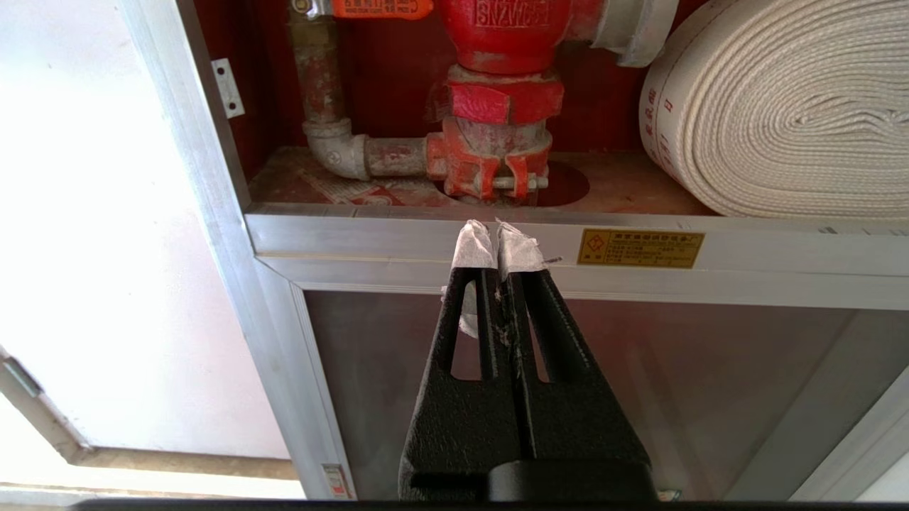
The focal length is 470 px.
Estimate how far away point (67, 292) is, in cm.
74.2
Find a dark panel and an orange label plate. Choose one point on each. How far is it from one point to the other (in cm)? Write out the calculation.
Dark panel: pixel (675, 397), depth ≈ 48.1 cm
Orange label plate: pixel (640, 247), depth ≈ 36.7 cm
Offset across the image ≈ 17.4 cm
Depth offset = 48.1 - 36.7 = 11.4 cm
Total distance = sqrt(offset across the image^2 + depth offset^2) = sqrt(17.4^2 + 11.4^2) = 20.8 cm
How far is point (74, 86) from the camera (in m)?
0.534
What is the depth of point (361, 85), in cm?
46.5
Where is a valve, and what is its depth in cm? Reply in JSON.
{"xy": [501, 93], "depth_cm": 34.4}
